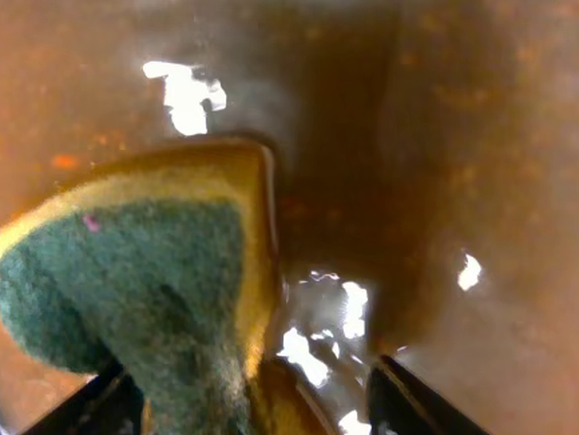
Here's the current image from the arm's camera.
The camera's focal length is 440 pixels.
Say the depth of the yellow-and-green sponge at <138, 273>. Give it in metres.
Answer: Maybe 0.075 metres.
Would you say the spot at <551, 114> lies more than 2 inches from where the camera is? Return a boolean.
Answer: true
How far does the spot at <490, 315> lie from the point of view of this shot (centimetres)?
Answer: The depth is 10.2 centimetres.
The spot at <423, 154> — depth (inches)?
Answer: The spot at <423, 154> sits about 3.5 inches away.
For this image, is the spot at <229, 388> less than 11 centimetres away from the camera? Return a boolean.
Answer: true
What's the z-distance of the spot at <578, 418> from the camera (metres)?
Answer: That's 0.113 metres.
